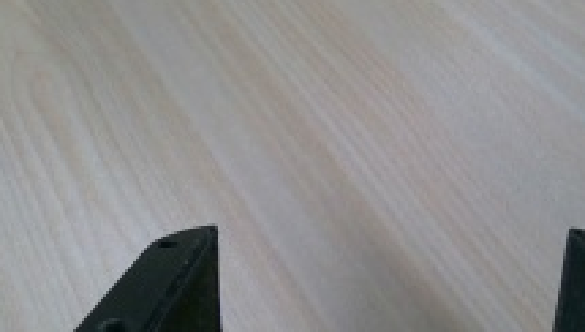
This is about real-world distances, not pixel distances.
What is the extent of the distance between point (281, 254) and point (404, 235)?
33 mm

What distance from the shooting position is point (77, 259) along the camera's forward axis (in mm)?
176

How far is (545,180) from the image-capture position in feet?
0.475

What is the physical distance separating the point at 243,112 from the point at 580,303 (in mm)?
115

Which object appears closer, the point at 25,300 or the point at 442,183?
the point at 442,183

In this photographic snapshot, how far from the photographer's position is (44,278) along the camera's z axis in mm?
176

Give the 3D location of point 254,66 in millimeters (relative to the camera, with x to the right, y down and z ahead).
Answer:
(-11, -30, 186)

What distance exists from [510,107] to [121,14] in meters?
0.133

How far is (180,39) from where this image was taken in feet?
0.654

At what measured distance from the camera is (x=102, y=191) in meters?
0.183

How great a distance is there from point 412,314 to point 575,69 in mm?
79

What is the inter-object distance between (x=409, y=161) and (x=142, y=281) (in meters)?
0.094

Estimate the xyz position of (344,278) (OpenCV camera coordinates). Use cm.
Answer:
(1.3, 2.9, 15.0)

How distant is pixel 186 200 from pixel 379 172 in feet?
0.185

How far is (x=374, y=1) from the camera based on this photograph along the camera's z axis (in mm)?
184

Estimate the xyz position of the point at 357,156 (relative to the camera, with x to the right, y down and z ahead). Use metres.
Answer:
(0.018, -0.002, 0.163)

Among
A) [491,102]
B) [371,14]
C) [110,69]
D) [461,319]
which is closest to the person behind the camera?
[461,319]

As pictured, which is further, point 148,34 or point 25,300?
point 148,34

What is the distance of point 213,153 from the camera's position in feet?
0.582

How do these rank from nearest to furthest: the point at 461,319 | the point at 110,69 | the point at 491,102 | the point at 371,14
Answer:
the point at 461,319, the point at 491,102, the point at 371,14, the point at 110,69

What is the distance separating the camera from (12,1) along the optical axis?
0.757ft

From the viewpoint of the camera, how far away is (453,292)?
14.0 cm
